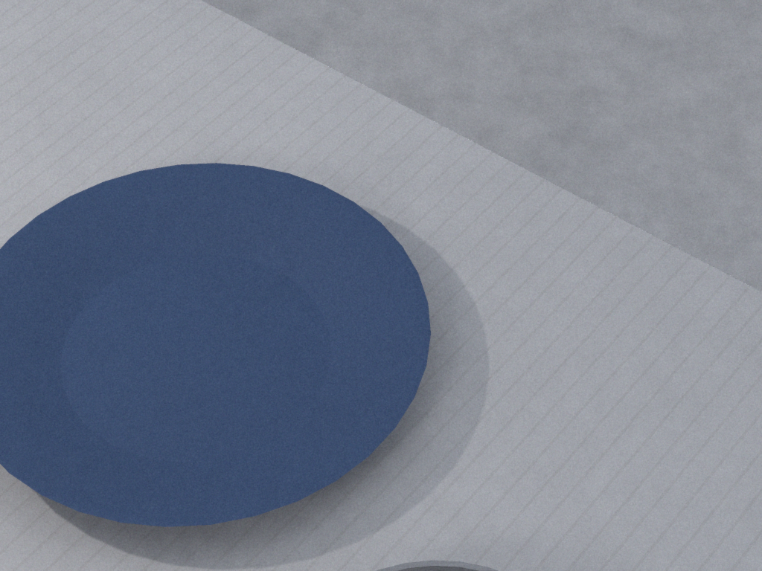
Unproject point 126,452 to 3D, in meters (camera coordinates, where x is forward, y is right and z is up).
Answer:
(0.924, -0.132, -0.086)

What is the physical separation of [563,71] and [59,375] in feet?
5.464

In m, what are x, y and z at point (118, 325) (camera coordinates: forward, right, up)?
(0.983, -0.144, -0.022)

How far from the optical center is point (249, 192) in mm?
1030

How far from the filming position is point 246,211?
102.7 cm

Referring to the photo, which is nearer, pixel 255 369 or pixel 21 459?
pixel 21 459

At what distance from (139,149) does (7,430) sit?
0.233 m

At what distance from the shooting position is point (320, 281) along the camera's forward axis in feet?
3.277

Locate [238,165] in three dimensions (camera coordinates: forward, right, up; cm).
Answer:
(103.7, -8.3, 7.0)

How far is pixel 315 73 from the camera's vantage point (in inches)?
44.35

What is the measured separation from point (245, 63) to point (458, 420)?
1.028 feet

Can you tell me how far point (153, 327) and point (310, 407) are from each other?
104 millimetres

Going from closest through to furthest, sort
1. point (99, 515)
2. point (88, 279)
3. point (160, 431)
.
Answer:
point (99, 515) < point (160, 431) < point (88, 279)

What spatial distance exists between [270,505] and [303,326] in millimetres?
135

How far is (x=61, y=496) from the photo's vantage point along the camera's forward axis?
0.882 metres

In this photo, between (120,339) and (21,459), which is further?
(120,339)

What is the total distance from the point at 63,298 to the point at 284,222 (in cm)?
13.2

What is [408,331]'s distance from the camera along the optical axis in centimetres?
95.6

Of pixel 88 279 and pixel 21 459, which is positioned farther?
pixel 88 279

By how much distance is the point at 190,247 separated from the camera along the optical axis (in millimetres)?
1019

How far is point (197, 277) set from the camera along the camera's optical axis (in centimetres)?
100.6

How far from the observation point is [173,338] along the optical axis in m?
0.976

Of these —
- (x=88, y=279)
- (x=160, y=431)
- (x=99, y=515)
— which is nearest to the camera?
(x=99, y=515)
